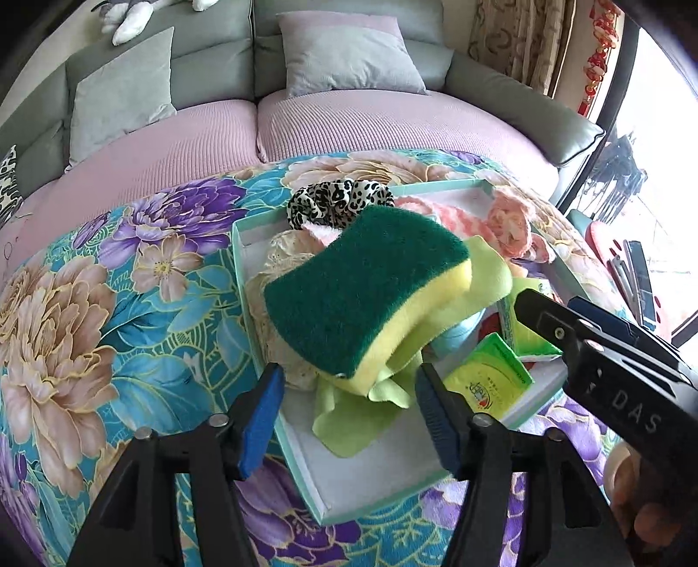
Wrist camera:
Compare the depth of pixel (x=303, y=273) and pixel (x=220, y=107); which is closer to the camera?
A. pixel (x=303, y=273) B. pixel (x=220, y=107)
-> A
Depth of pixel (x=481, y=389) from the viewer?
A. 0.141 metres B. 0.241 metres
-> A
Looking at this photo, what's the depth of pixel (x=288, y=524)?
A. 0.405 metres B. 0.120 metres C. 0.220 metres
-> B
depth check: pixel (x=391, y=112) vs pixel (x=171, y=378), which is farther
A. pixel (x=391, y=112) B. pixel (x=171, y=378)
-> A
